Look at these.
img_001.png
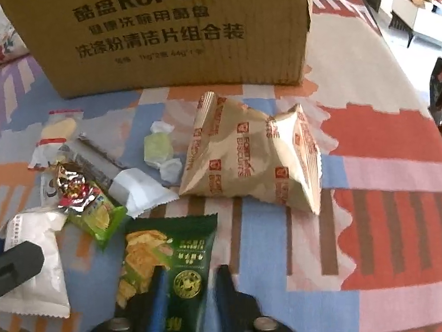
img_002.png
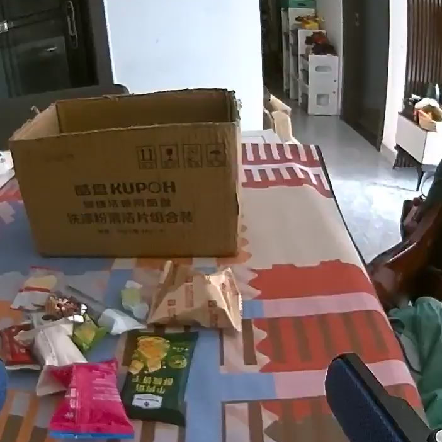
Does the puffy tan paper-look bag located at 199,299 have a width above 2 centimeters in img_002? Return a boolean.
true
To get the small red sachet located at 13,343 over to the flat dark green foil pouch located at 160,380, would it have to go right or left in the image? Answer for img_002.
right
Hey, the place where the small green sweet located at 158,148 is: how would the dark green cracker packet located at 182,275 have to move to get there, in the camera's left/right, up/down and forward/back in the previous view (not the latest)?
1.7 centimeters left, 7.0 centimeters up and 5.0 centimeters forward
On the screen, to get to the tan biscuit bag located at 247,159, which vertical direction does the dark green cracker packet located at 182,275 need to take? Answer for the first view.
up
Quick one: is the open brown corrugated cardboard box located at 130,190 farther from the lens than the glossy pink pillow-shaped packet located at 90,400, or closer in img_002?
farther
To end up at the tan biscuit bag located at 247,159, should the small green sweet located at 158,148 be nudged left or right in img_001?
right
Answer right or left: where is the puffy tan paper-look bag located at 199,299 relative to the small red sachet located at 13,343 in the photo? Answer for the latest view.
right
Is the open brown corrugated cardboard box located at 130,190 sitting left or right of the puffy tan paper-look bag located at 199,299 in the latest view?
left
